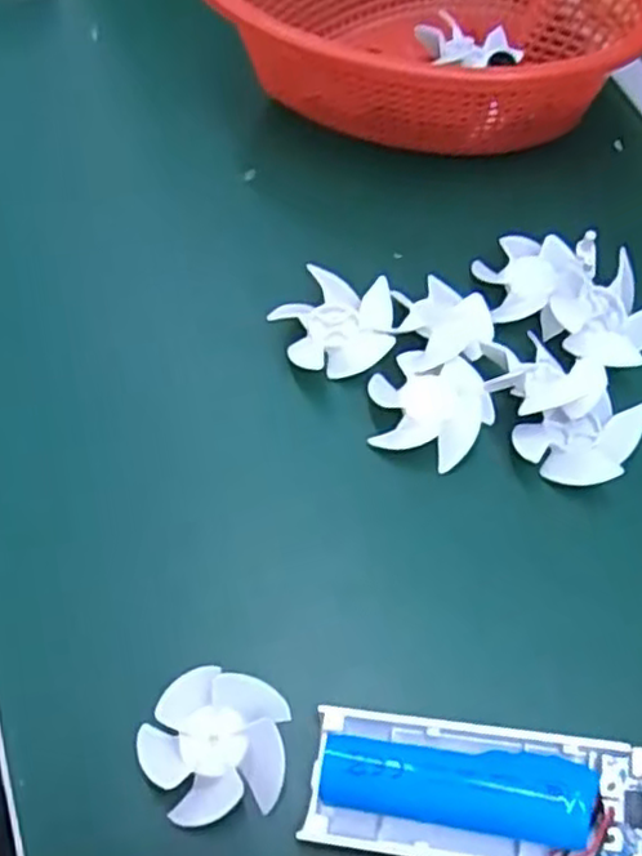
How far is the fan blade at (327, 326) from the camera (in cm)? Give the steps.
Edge pixels: (267, 317), (394, 317)
Real span ≈ 4.4 cm
Apparent span = 394 - 267 = 127 px
Focal length ≈ 840 px
Depth = focal length × real span / apparent span = 840 × 4.4 / 127 = 29.1 cm
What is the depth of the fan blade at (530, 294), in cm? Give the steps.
Edge pixels: (472, 275), (586, 275)
Real span ≈ 4.0 cm
Apparent span = 586 - 472 = 114 px
Depth = focal length × real span / apparent span = 840 × 4.0 / 114 = 29.5 cm
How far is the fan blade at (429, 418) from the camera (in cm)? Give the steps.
Edge pixels: (368, 396), (491, 396)
Real span ≈ 4.1 cm
Apparent span = 491 - 368 = 123 px
Depth = focal length × real span / apparent span = 840 × 4.1 / 123 = 28.0 cm
